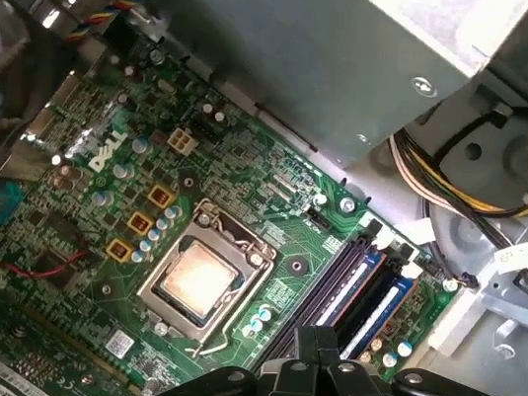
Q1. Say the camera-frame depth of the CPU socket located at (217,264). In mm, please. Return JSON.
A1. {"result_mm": 210}

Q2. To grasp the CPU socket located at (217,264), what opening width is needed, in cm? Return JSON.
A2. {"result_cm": 5.1}

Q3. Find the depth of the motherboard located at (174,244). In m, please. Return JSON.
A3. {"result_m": 0.211}

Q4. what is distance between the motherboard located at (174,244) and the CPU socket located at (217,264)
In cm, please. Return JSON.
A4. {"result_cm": 2.6}

